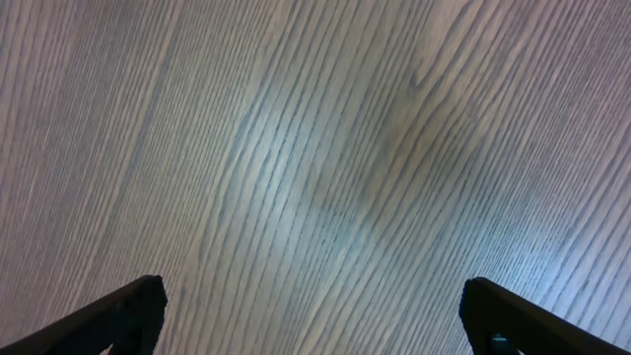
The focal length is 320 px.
1. Depth to the point at (90, 52), please. Measure in inches. Digits only.
11.3
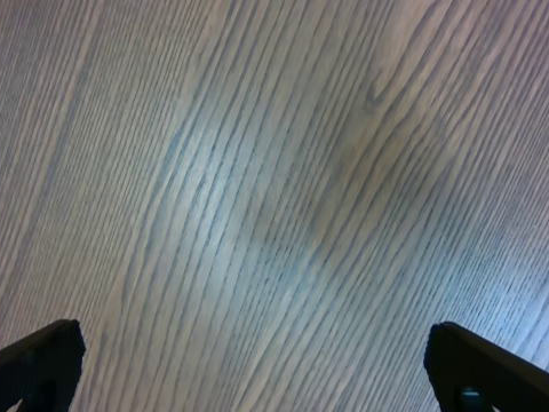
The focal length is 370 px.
2. Depth to the point at (538, 47), please. Measure in inches. Digits only.
10.1
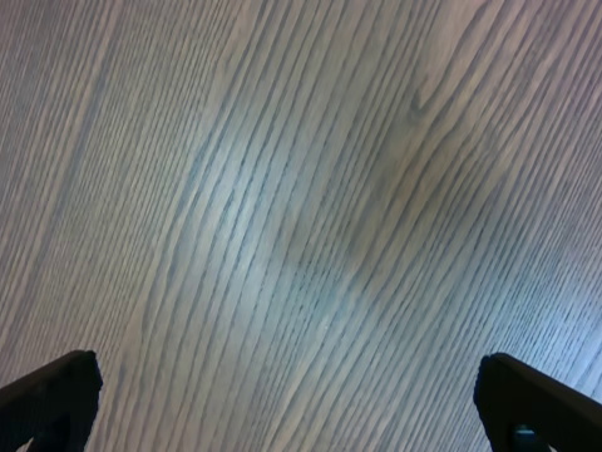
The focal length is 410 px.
3. Depth to the point at (321, 38), please. Measure in inches. Digits only.
10.3
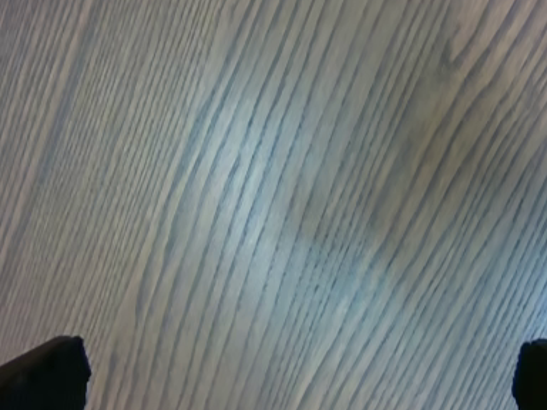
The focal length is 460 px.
4. Depth to the point at (96, 49), please. Measure in inches. Digits only.
11.3
